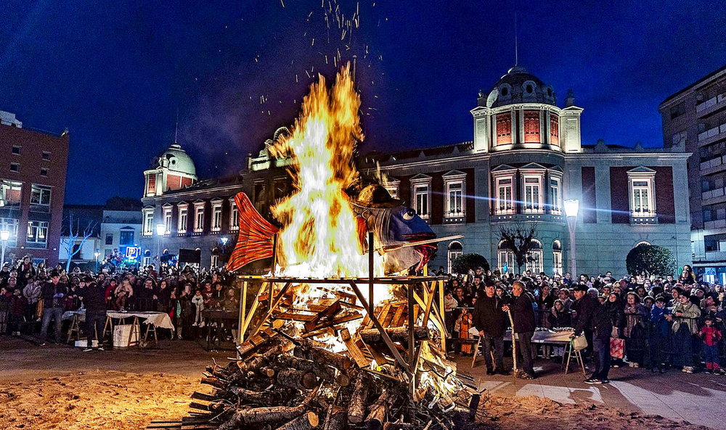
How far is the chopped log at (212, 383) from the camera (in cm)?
639.5
